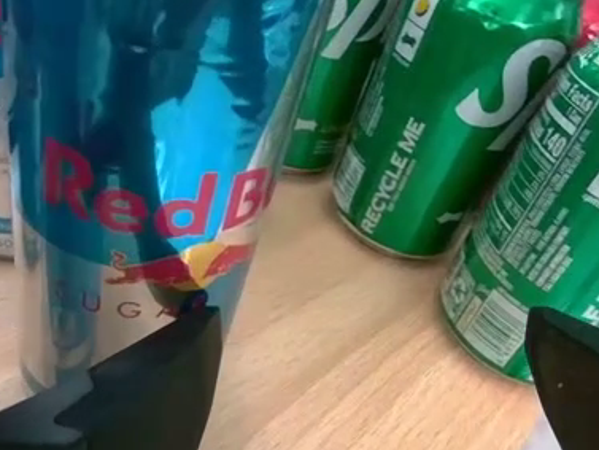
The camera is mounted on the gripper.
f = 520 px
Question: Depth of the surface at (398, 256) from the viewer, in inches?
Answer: approximately 8.9 in

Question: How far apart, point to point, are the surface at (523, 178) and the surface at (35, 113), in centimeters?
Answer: approximately 13.6 cm

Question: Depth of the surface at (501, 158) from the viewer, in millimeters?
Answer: approximately 194 mm

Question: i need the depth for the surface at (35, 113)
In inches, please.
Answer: approximately 3.3 in

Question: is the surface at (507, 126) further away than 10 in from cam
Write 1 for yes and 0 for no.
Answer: 0

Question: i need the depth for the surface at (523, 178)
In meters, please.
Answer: approximately 0.159 m

